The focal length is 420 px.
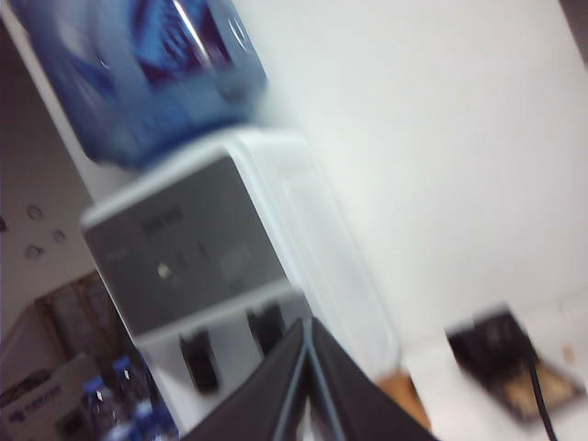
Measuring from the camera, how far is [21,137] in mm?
2367

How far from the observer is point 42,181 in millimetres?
2393

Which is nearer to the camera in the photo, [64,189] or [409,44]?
[409,44]

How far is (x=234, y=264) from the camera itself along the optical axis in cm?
45.1

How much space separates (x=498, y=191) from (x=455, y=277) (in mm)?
143

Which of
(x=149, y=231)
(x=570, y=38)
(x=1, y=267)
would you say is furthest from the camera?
(x=1, y=267)

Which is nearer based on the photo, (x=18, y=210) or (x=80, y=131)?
(x=80, y=131)

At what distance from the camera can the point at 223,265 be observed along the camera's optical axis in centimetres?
45.5

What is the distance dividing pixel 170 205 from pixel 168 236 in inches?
1.43

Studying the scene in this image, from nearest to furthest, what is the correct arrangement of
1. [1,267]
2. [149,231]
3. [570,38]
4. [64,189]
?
[149,231] < [570,38] < [1,267] < [64,189]

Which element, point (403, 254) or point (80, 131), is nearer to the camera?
point (80, 131)

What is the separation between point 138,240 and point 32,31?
0.291m

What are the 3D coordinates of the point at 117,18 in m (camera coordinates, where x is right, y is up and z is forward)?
(-0.199, 0.219, 0.457)

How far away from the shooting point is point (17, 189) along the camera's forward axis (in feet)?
7.433

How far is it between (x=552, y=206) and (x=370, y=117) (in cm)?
28.4

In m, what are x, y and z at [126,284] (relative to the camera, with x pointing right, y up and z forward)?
(-0.206, -0.078, 0.500)

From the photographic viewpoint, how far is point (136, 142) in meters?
0.514

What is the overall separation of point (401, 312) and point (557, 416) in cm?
27.7

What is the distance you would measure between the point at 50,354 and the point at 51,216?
0.795 m

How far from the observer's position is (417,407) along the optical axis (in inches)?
18.76

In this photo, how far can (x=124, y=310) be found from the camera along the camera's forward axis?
0.510 m

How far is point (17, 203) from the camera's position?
2.242 metres

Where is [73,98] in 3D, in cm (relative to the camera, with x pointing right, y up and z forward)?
(-27.1, 14.5, 50.4)
